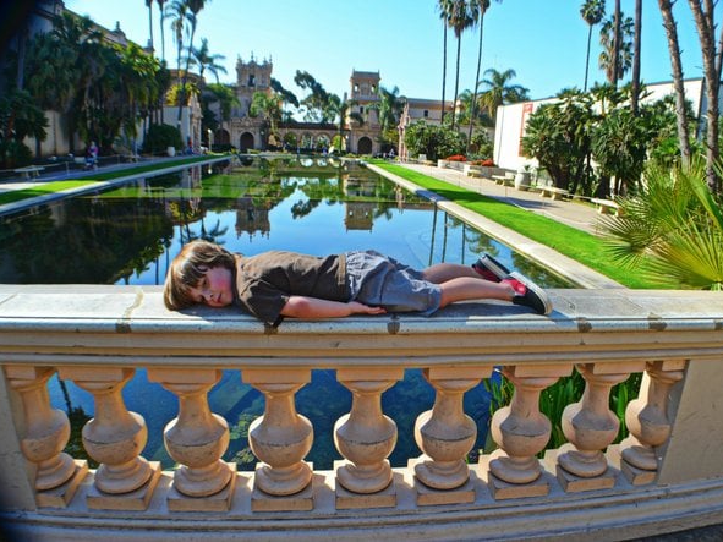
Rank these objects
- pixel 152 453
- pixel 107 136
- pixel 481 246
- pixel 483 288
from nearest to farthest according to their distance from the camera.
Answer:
pixel 483 288
pixel 152 453
pixel 481 246
pixel 107 136

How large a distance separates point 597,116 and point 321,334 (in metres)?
25.0

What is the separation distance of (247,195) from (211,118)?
59.1 m

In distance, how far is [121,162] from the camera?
38.6 metres

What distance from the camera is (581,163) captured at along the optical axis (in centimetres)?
2435

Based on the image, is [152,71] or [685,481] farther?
[152,71]

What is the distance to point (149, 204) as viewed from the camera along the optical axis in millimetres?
16654

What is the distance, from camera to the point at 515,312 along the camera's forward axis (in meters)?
1.85

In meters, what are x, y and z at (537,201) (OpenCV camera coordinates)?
(7.72, -3.06, 22.24)

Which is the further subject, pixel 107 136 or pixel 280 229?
pixel 107 136

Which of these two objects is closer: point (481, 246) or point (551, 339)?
point (551, 339)

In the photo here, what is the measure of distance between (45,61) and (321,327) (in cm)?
3536

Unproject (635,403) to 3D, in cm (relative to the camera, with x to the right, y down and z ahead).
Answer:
(113, 55, 210)

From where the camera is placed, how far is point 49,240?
36.1ft

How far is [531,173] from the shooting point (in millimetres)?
30499

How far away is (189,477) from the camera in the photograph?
184 cm

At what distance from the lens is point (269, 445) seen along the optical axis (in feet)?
5.89

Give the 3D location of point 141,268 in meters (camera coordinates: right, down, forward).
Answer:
(-3.79, -0.04, 8.81)

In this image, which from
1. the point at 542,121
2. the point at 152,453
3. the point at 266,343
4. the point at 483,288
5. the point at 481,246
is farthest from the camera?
the point at 542,121

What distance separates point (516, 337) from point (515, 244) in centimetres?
1023

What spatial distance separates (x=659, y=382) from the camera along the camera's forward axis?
1979 mm

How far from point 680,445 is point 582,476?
40 centimetres

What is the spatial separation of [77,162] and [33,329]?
115 ft
